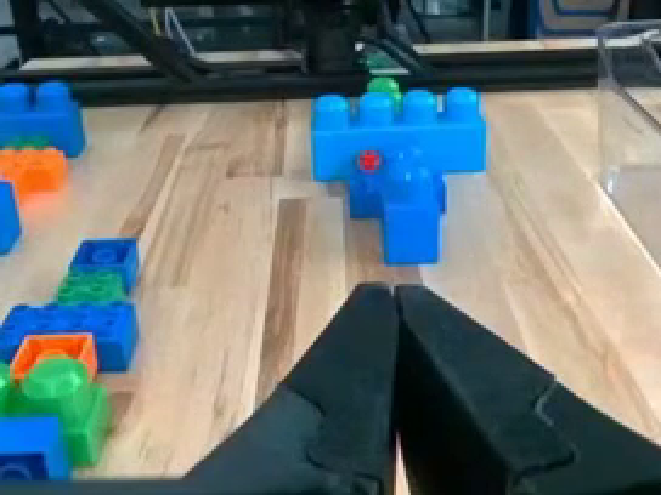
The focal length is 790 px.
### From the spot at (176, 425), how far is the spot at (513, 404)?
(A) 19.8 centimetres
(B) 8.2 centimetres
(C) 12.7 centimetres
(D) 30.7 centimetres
(D) 30.7 centimetres

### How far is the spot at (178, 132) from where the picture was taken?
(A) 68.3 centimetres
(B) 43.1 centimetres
(A) 68.3 centimetres

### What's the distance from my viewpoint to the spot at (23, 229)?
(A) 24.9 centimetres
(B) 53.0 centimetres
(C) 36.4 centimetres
(B) 53.0 centimetres

